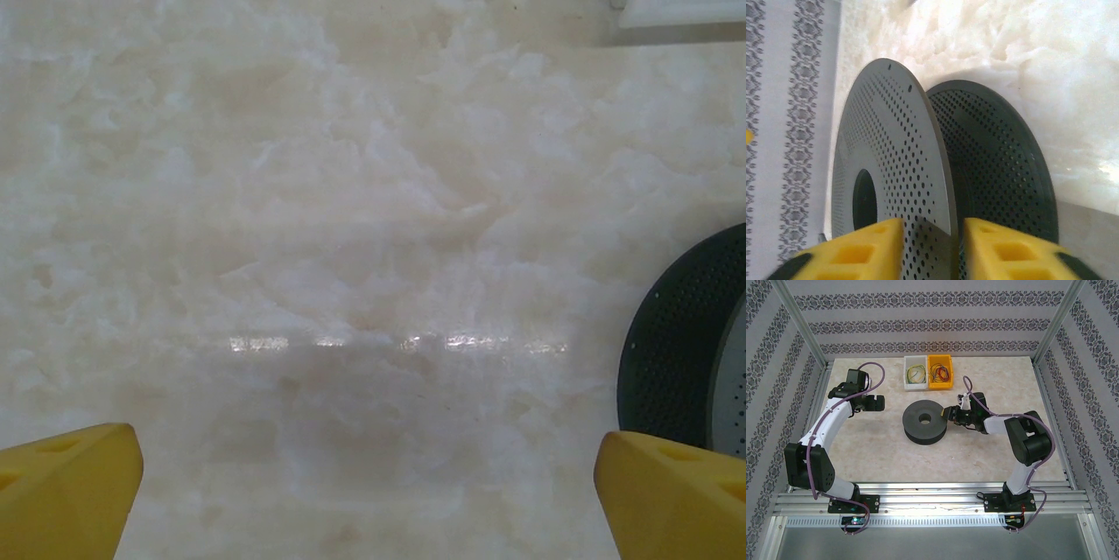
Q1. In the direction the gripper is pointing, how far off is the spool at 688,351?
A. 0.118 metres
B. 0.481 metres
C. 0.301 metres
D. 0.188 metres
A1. A.

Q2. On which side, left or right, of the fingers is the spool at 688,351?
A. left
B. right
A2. B.

